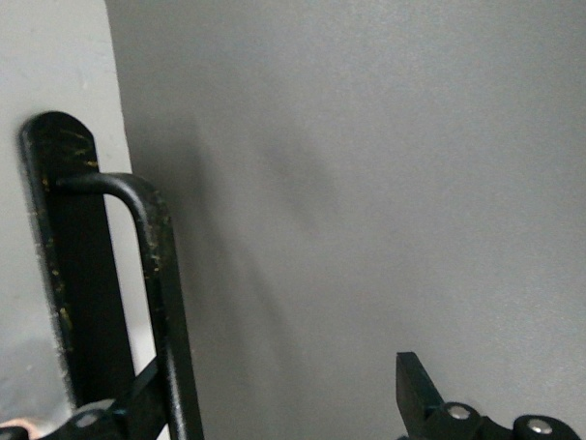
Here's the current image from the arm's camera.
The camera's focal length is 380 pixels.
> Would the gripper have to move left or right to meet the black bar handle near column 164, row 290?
left
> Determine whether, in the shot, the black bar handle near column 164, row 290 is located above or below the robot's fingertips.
above
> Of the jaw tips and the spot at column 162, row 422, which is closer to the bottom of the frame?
the spot at column 162, row 422
